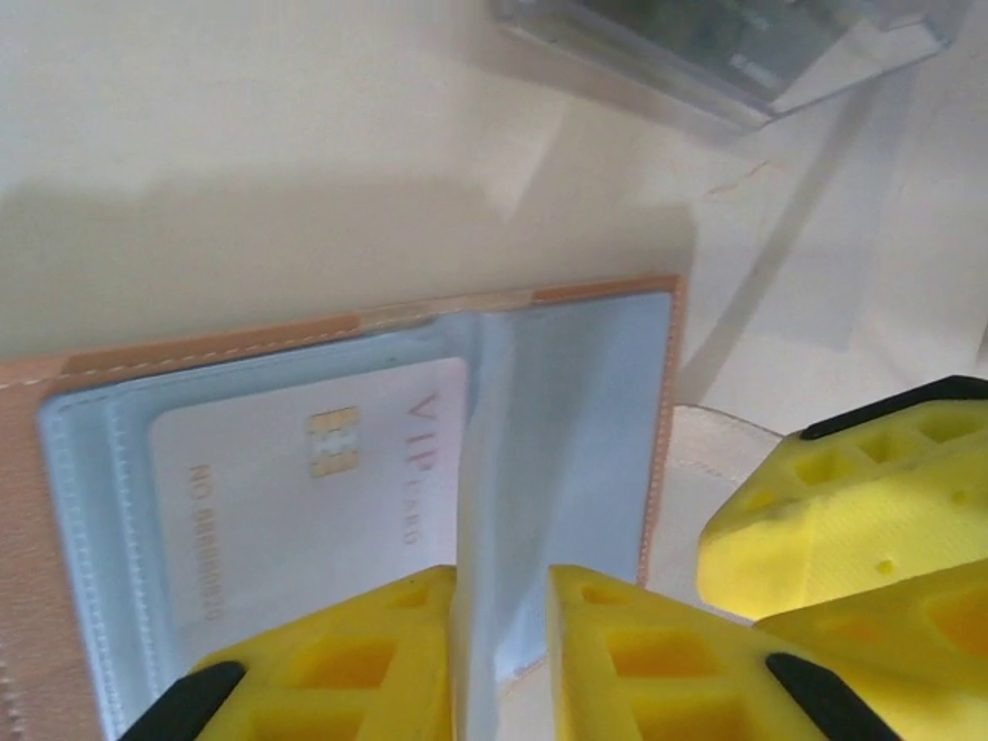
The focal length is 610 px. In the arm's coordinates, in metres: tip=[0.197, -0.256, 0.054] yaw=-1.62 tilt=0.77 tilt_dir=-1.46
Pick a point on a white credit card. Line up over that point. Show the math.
White credit card: at (306, 497)
Going straight down, the gripper lands at: (398, 520)
Gap right in the picture ≈ -0.017 m
Gap up in the picture ≈ 0.011 m
Picture right, in the arm's axes = (cos(yaw), sin(yaw)) = (cos(-1.62), sin(-1.62)) = (-0.049, -0.999)
Picture up, in the arm's axes = (-sin(yaw), cos(yaw)) = (0.999, -0.049)
Move = gap right * picture right + gap up * picture up = -0.017 * (-0.049, -0.999) + 0.011 * (0.999, -0.049) = (0.012, 0.016) m
New position = tip + move = (0.197, -0.256) + (0.012, 0.016) = (0.209, -0.240) m
Length of the move = sqrt(0.012^2 + 0.016^2) = 0.02000 m
Lined up already (within 0.02 m)? 0.02000 >= 0.02, so no
